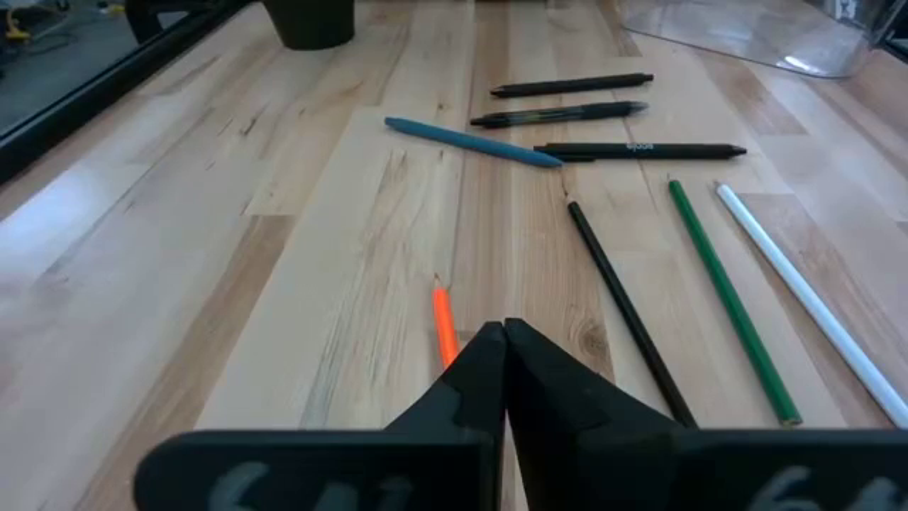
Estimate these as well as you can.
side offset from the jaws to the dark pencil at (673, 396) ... Right 78 mm
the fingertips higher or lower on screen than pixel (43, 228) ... Lower
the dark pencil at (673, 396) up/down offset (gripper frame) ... Down 62 mm
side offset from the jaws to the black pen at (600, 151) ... Right 88 mm
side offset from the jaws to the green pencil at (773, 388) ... Right 121 mm
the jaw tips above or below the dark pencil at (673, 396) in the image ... Above
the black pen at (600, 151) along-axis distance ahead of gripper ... 230 mm
